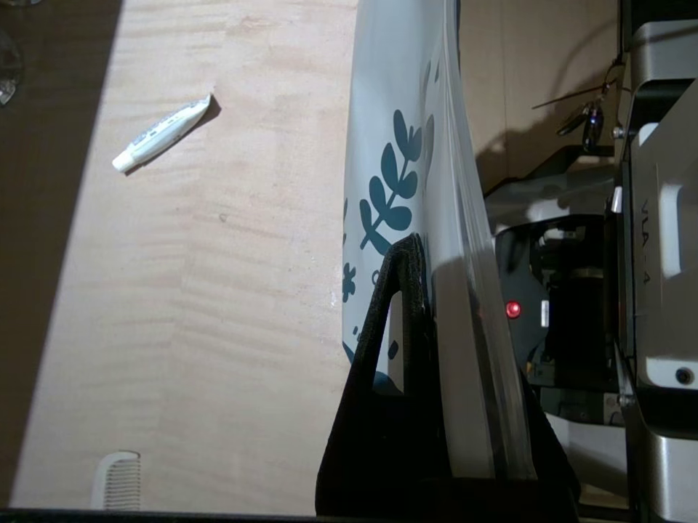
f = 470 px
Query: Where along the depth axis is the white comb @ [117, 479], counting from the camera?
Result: 259 mm
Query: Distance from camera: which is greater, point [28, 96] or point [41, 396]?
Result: point [28, 96]
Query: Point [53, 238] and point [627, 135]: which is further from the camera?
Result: point [627, 135]
